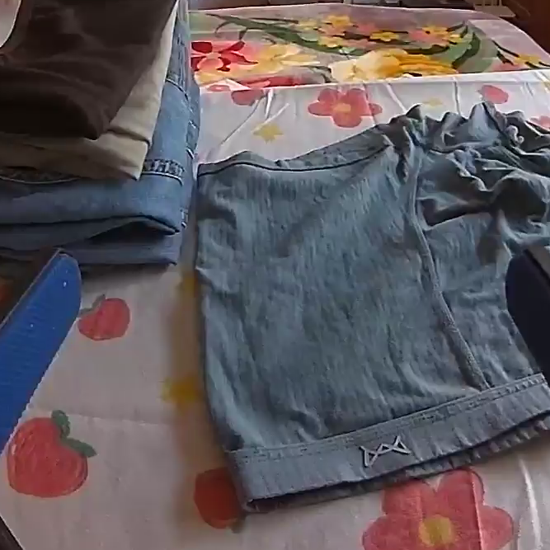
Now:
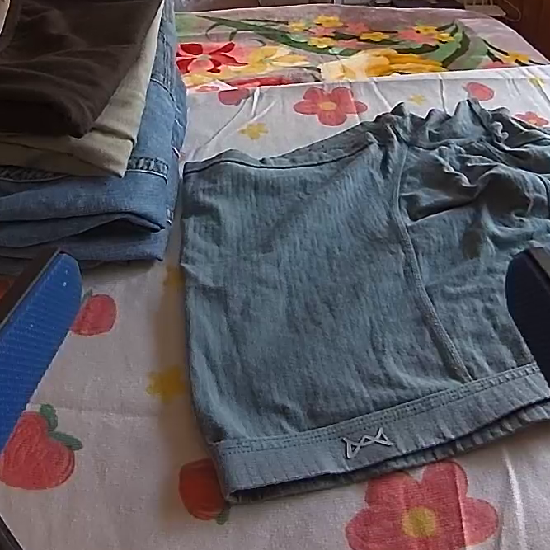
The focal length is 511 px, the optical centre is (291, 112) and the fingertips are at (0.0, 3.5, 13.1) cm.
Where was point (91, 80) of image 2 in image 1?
[105, 80]
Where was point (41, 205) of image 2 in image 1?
[54, 208]
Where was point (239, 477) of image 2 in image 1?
[256, 486]
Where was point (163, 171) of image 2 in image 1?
[178, 174]
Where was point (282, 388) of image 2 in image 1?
[299, 396]
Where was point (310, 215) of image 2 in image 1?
[326, 220]
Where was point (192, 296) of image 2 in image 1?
[208, 301]
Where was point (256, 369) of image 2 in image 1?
[273, 376]
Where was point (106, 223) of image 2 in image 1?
[120, 226]
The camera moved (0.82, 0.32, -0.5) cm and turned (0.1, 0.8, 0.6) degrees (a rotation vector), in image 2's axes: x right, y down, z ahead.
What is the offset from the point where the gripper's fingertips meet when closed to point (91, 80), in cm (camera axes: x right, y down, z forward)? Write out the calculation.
Match in image 1: (105, 80)
Lens distortion: too large to triangulate
Depth ≈ 33.1 cm
Right of the camera ≈ -13.8 cm
Down from the camera ≈ -2.2 cm
From the fingertips = (right, down, depth) − fingertips = (-13.8, -2.2, 33.1) − (0.0, 3.5, 13.1) = (-13.8, -5.7, 20.0) cm
Would the fingertips close on that exact spot? no
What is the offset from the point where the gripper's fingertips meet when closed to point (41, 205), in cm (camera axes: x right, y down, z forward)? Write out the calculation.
Match in image 1: (54, 208)
Lens distortion: too large to triangulate
Depth ≈ 30.7 cm
Right of the camera ≈ -16.7 cm
Down from the camera ≈ 6.2 cm
From the fingertips = (right, down, depth) − fingertips = (-16.7, 6.2, 30.7) − (0.0, 3.5, 13.1) = (-16.7, 2.7, 17.6) cm
Would the fingertips close on that exact spot? no
